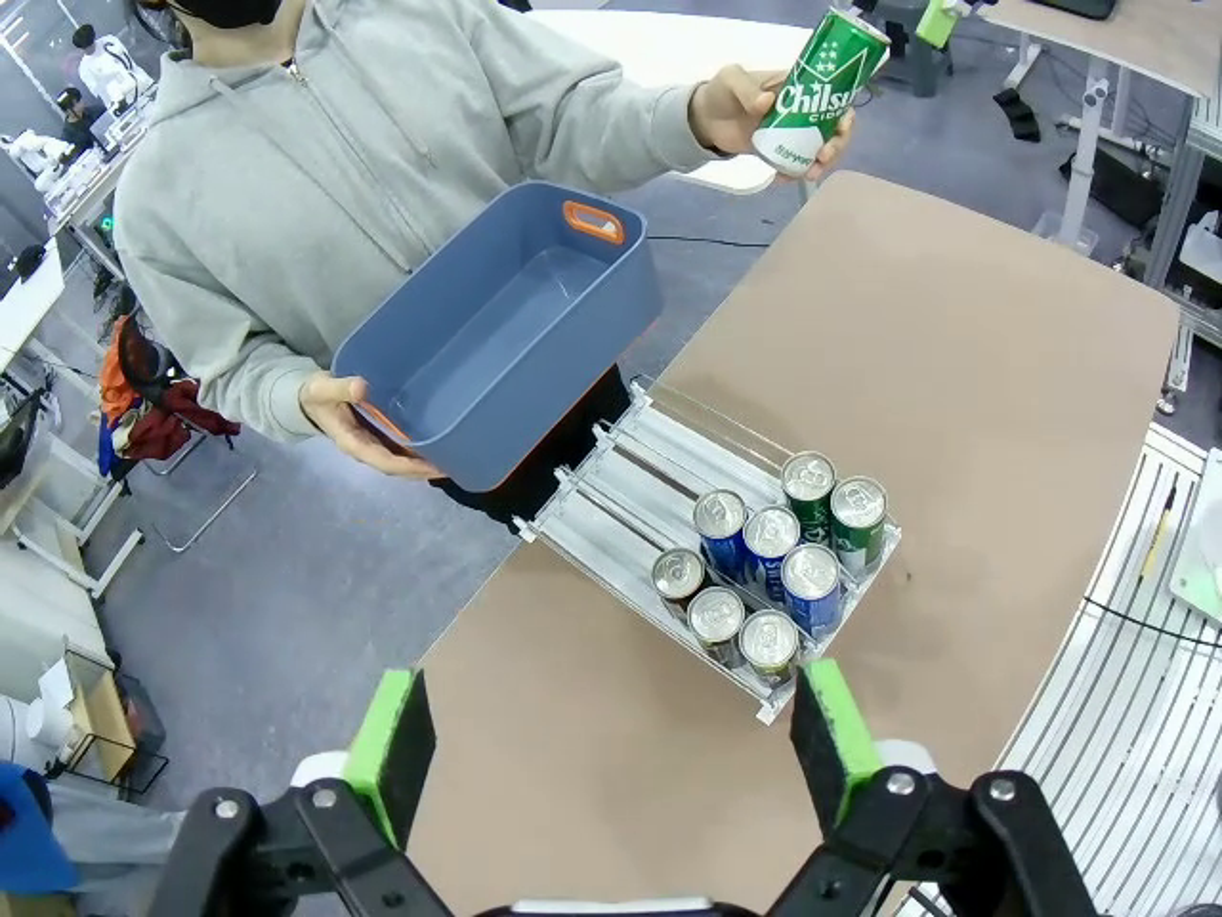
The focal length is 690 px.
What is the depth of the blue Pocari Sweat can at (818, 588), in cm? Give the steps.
True span ≈ 4.9 cm
Edge pixels: (784, 592), (840, 587)
Span in the image = √((840 - 784)² + (592 - 587)²) = 56 px
Distance = focal length · true span / span in the image = 690 · 4.9 / 56 = 60.4 cm
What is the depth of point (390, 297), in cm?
66.9
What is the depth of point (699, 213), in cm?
239.4
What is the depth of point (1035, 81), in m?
2.313
